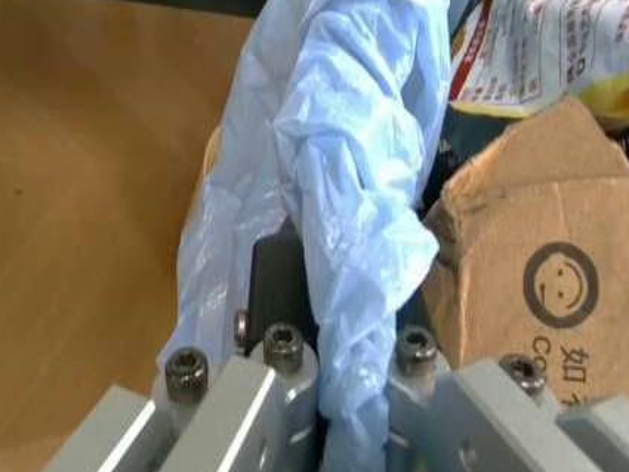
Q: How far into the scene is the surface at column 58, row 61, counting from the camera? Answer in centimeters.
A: 98.1 cm
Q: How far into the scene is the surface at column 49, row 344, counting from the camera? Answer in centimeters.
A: 80.8 cm
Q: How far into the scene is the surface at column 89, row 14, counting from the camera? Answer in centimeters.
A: 105.5 cm
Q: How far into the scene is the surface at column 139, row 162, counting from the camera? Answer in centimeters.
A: 100.4 cm
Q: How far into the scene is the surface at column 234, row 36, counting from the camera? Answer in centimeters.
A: 126.0 cm
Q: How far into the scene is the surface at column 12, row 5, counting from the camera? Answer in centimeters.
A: 96.5 cm
